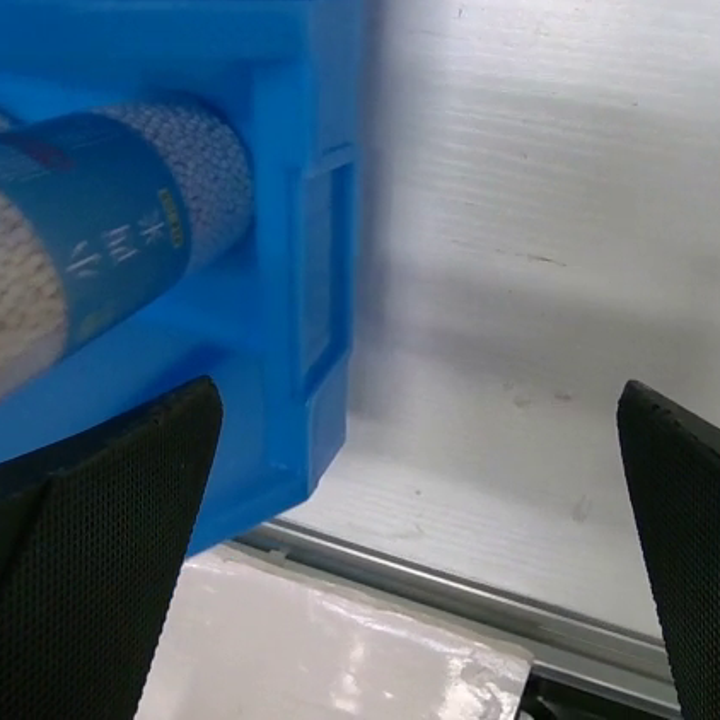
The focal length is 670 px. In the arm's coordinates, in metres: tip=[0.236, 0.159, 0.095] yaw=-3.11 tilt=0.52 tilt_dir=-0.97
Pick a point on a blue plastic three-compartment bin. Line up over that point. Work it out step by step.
Blue plastic three-compartment bin: pixel (45, 11)
Spot straight below the gripper: (502, 265)
Gap right in the image ≈ -0.059 m
Gap up in the image ≈ 0.078 m
Image right, in the arm's axes = (cos(yaw), sin(yaw)) = (cos(-3.11), sin(-3.11)) = (-1.000, -0.032)
Image up, in the arm's axes = (-sin(yaw), cos(yaw)) = (0.032, -1.000)
Move = gap right × image right + gap up × image up = -0.059 × (-1.000, -0.032) + 0.078 × (0.032, -1.000) = (0.061, -0.076) m
New position = tip + move = (0.236, 0.159) + (0.061, -0.076) = (0.297, 0.083) m
Distance to move = √(0.061² + (-0.076)²) = 0.097 m
Lined up before the move (within 0.02 m)? 0.097 ≥ 0.02, so no
